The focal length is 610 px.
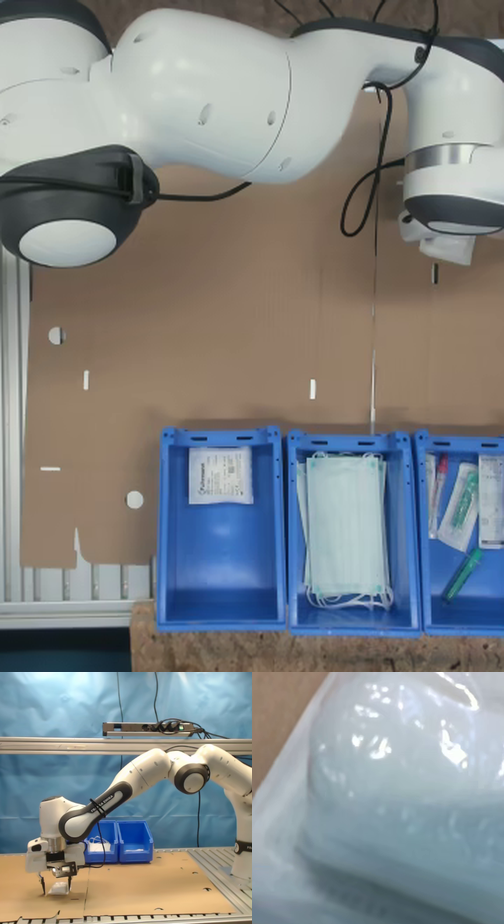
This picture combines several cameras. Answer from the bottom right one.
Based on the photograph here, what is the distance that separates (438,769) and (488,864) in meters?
0.016

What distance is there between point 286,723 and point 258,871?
0.038 m

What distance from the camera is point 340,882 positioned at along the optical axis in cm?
10.4

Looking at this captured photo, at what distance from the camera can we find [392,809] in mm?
91

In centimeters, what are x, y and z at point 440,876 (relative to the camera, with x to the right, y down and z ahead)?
(1.0, 1.2, 9.3)

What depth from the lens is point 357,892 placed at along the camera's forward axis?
0.337ft

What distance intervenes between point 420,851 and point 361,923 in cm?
1.8

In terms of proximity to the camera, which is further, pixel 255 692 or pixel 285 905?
pixel 255 692

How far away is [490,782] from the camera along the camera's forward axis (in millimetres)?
91

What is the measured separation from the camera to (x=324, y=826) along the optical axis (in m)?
0.095

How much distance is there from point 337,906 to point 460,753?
33mm

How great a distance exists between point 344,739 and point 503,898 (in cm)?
3.4

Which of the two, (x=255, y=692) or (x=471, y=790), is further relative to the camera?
(x=255, y=692)

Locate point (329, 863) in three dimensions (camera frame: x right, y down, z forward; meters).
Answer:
(-0.008, 0.011, 0.102)

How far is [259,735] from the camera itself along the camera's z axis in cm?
12.9

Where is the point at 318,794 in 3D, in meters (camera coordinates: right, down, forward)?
(-0.009, -0.001, 0.093)

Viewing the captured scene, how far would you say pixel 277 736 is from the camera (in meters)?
0.129

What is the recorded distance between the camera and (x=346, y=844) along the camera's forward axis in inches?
3.73

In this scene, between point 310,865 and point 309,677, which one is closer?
point 310,865

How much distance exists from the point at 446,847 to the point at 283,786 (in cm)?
4.0

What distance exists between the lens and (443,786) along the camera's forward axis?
0.091m
